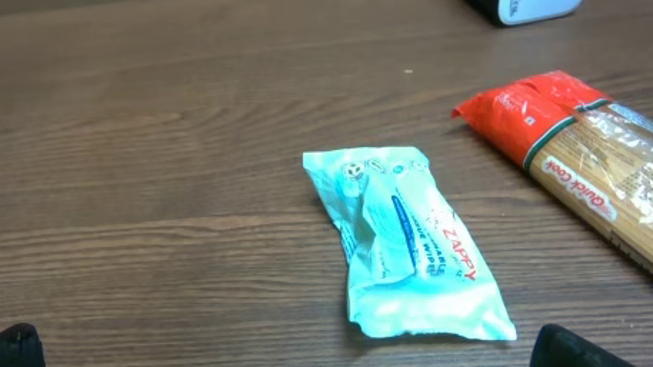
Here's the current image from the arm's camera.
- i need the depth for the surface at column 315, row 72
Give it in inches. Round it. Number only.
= 17
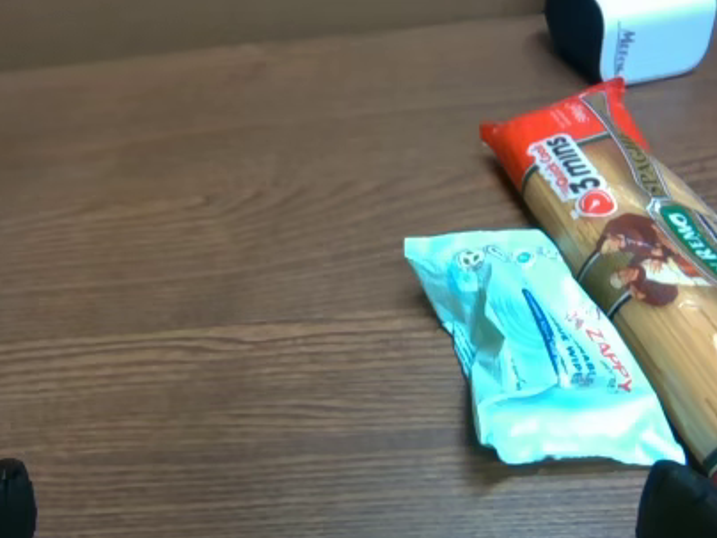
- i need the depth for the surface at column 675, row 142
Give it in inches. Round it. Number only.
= 16
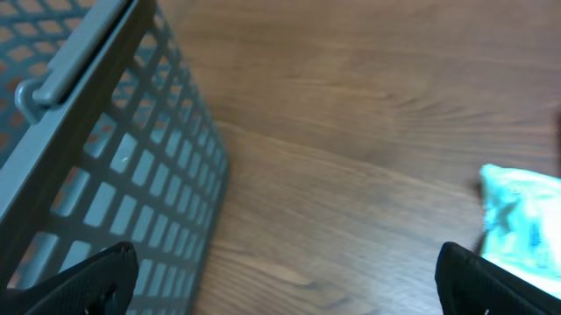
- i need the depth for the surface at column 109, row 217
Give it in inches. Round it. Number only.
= 7
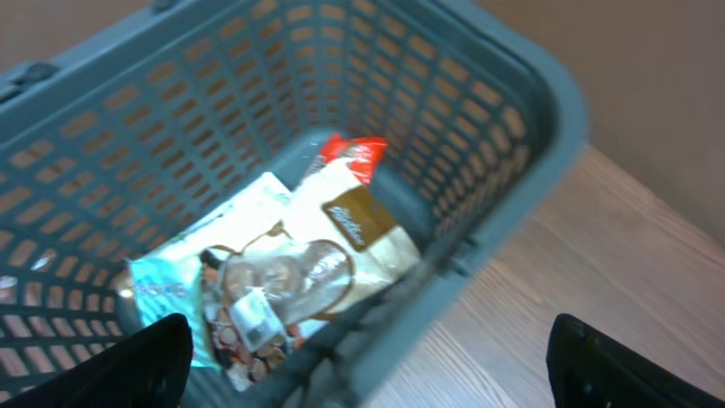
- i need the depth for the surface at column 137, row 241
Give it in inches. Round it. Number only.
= 16
